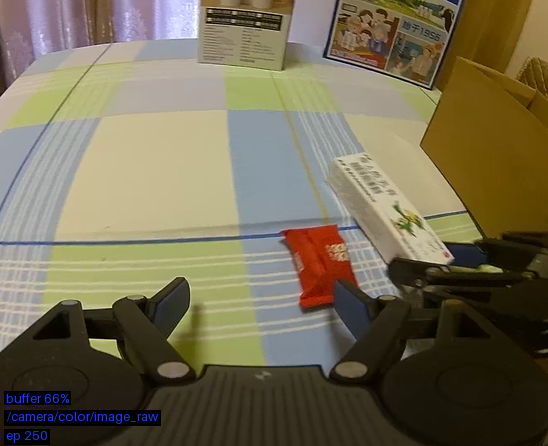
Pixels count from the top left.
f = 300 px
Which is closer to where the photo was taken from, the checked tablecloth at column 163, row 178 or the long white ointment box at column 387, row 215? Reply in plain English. Between the checked tablecloth at column 163, row 178 and the long white ointment box at column 387, row 215, the one more in the foreground is the long white ointment box.
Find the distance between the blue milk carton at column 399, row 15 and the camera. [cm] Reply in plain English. The blue milk carton at column 399, row 15 is at a depth of 40.1 cm.
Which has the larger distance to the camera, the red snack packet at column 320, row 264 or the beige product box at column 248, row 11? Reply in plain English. Of the red snack packet at column 320, row 264 and the beige product box at column 248, row 11, the one farther from the camera is the beige product box.
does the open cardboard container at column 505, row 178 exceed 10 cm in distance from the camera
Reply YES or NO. YES
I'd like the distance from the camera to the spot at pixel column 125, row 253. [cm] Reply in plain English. Along the camera's viewing axis, the spot at pixel column 125, row 253 is 19.2 cm out.
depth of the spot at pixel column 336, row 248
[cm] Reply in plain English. The spot at pixel column 336, row 248 lies at roughly 20.4 cm from the camera.
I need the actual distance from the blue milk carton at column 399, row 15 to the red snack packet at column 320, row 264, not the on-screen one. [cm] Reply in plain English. Measured in 3D, the distance from the blue milk carton at column 399, row 15 to the red snack packet at column 320, row 264 is 47.1 cm.
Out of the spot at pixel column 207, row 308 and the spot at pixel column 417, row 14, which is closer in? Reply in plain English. Of the spot at pixel column 207, row 308 and the spot at pixel column 417, row 14, the lower depth value goes to the spot at pixel column 207, row 308.
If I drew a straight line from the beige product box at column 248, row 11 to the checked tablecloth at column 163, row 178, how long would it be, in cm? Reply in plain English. Measured point to point, the beige product box at column 248, row 11 and the checked tablecloth at column 163, row 178 are 27.7 cm apart.
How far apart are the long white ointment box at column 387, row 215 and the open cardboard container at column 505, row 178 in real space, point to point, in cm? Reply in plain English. distance from the long white ointment box at column 387, row 215 to the open cardboard container at column 505, row 178 is roughly 14.3 cm
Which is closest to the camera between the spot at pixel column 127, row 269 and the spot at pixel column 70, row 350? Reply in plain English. Of the two, the spot at pixel column 127, row 269 and the spot at pixel column 70, row 350, the one nearest the camera is the spot at pixel column 70, row 350.
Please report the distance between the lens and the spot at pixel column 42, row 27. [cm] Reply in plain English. The spot at pixel column 42, row 27 has a depth from the camera of 79.9 cm.
